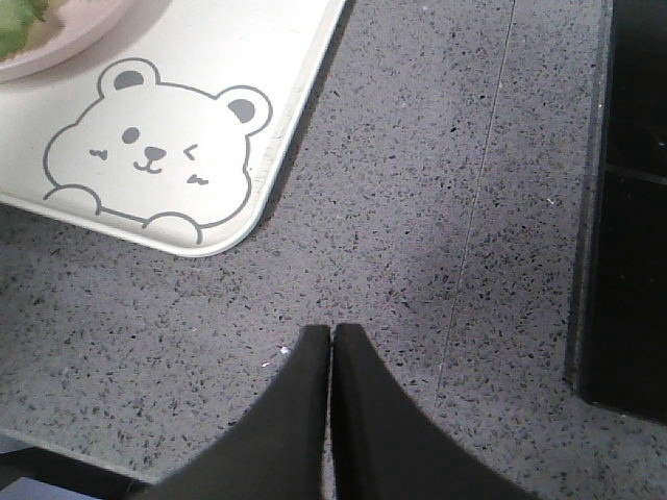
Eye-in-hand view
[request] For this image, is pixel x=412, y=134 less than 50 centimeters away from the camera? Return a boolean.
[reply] True
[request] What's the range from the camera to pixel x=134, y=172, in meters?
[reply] 0.275 meters.
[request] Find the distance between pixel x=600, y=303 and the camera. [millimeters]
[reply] 242 millimeters.
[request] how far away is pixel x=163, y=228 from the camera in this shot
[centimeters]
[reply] 26.2 centimeters.
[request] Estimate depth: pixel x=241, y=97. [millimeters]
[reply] 295 millimeters.
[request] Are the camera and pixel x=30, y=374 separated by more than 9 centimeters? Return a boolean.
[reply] True
